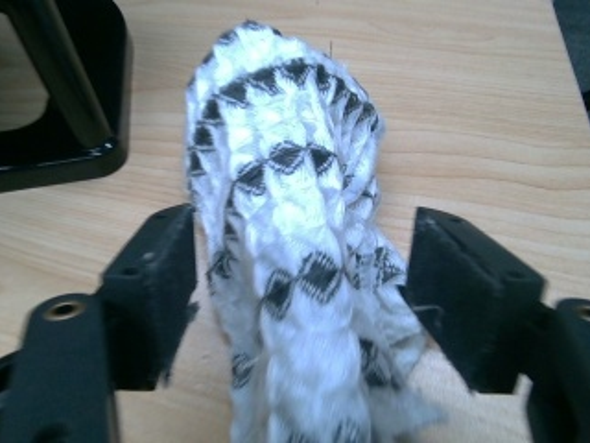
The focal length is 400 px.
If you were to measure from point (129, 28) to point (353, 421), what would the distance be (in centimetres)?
28.0

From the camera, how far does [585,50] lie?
149.3cm

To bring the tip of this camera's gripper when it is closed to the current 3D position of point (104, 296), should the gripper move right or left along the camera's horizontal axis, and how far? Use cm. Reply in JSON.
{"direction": "left", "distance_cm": 3.5}

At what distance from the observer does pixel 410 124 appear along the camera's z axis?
203 mm

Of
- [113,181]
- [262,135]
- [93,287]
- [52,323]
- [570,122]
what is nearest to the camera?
[52,323]

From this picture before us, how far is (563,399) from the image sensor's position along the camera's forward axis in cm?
6.3

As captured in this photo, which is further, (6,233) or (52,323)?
(6,233)

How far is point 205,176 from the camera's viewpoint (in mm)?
112

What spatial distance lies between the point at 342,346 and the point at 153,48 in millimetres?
238

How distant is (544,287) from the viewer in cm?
7.0

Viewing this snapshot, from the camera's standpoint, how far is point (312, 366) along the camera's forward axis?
0.068 meters

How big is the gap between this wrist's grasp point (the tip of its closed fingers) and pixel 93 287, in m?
0.085

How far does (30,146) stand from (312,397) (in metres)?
0.174

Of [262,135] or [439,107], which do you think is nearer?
[262,135]

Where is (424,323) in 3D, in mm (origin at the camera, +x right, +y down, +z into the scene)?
(30, 23, 94)

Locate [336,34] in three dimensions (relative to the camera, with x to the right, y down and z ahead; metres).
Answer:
(0.026, -0.119, 0.256)

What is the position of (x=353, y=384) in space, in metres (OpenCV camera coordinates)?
(0.010, 0.027, 0.067)

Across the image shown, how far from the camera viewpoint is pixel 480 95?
0.719 feet

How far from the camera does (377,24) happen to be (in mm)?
264

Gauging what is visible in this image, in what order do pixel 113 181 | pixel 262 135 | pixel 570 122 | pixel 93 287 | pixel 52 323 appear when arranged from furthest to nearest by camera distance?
pixel 570 122
pixel 113 181
pixel 93 287
pixel 262 135
pixel 52 323

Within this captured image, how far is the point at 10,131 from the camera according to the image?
18.1 centimetres

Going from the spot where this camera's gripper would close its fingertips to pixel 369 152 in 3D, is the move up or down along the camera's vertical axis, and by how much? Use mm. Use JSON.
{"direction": "up", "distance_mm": 28}

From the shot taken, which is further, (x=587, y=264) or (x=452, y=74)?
(x=452, y=74)

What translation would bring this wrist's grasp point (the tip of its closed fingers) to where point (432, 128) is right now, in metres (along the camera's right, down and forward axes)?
(0.066, -0.053, 0.089)

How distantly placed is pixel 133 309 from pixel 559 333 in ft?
0.226

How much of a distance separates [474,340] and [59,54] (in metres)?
0.165

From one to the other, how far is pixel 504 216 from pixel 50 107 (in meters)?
0.214
